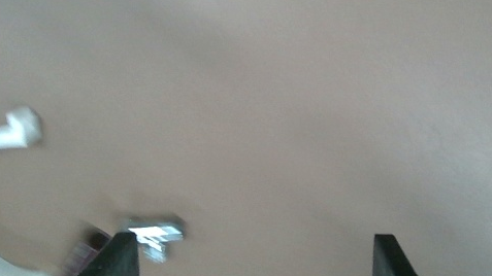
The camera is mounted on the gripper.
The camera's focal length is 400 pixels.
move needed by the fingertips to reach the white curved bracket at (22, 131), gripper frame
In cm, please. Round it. left by 24, then up by 2, then forward by 21
